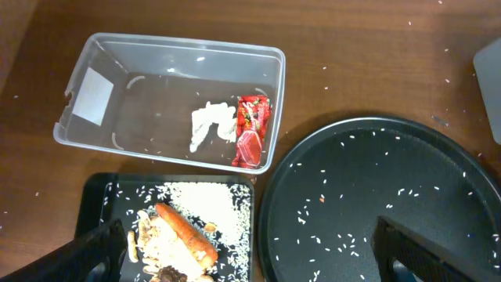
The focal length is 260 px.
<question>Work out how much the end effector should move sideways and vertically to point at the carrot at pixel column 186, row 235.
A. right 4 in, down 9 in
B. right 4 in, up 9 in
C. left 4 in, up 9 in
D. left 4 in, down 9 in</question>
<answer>D.</answer>
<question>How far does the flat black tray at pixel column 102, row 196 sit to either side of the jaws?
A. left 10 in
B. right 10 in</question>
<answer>A.</answer>
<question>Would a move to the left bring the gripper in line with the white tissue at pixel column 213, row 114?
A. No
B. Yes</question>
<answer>B.</answer>
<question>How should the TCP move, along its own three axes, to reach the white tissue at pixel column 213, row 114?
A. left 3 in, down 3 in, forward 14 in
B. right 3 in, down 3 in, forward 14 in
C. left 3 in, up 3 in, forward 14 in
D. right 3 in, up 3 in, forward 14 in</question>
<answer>A.</answer>
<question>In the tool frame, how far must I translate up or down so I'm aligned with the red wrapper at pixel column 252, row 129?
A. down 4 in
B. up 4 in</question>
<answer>A.</answer>
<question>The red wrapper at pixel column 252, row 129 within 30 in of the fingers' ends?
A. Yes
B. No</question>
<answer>A.</answer>
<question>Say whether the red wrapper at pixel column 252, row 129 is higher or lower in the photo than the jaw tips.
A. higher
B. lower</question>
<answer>A.</answer>
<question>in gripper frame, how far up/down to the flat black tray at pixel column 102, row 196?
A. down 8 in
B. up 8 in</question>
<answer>A.</answer>
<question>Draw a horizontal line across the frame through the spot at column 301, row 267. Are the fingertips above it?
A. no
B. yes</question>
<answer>B.</answer>
